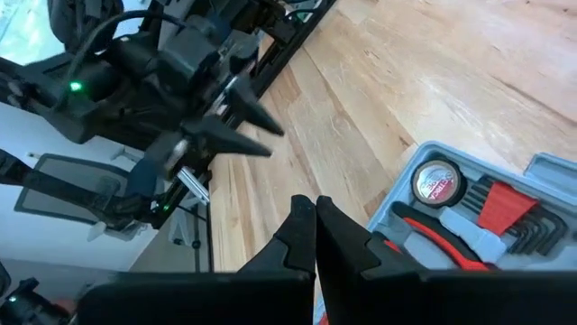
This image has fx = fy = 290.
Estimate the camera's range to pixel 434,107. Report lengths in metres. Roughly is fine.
0.30
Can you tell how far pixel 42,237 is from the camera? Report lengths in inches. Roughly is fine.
87
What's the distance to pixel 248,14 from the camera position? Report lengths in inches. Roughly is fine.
19
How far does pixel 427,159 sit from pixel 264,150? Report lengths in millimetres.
158
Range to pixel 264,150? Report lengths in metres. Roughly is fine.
0.31
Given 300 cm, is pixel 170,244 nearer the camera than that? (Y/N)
Y
